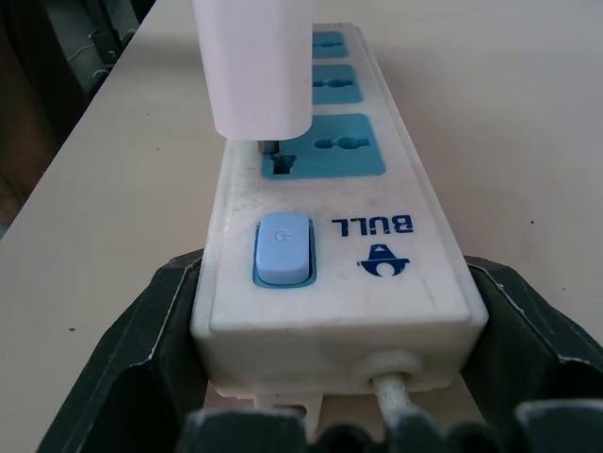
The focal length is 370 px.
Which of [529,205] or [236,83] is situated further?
[529,205]

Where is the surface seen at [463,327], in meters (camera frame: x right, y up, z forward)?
(0.030, -0.018, 0.067)

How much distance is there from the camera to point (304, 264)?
0.071 metres

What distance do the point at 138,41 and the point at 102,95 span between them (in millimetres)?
86

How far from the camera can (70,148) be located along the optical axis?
0.573ft

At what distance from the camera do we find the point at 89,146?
6.89 inches

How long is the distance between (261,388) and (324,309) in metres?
0.025

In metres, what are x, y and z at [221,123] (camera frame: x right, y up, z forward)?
(-0.016, 0.022, 0.078)

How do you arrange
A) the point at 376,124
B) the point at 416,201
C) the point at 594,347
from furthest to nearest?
the point at 376,124 > the point at 416,201 > the point at 594,347

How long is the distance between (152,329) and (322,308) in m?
0.030

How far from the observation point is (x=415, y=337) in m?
0.068

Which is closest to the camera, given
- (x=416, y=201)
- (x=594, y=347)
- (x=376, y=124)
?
(x=594, y=347)

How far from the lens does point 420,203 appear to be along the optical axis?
0.086 m

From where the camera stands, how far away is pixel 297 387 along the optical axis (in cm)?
7.7

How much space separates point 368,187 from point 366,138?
2.3 cm

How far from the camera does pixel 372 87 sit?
0.438 feet

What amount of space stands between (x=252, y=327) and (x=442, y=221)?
4.7cm

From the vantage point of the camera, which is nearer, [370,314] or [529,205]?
[370,314]

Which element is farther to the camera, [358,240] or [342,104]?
[342,104]

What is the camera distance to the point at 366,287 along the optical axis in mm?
70

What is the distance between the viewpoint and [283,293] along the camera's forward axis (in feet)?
0.229

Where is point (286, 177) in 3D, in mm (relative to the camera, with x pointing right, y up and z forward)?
(-2, 12, 94)
